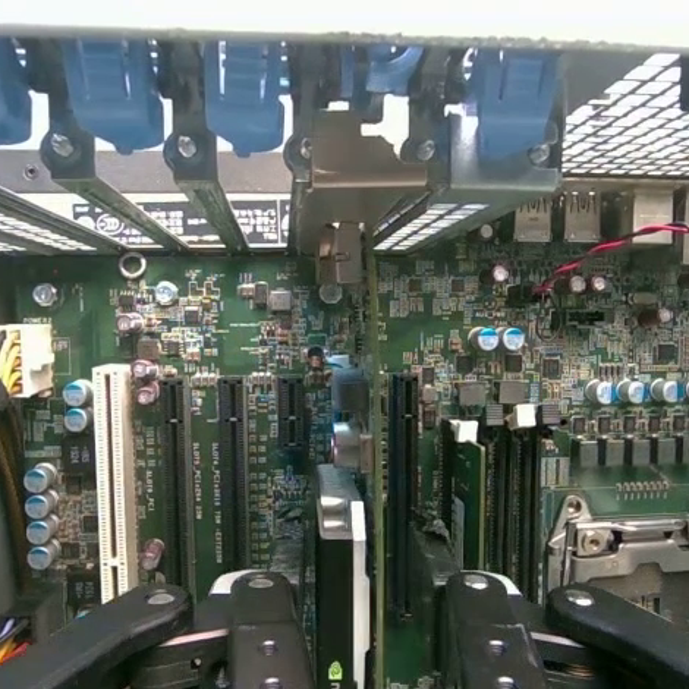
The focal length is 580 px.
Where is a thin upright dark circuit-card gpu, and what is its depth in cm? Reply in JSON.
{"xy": [340, 588], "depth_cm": 13.0}
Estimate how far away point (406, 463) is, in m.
0.21
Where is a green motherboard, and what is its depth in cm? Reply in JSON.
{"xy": [566, 337], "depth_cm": 21.7}
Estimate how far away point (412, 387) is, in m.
0.21
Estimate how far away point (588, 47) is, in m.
0.06
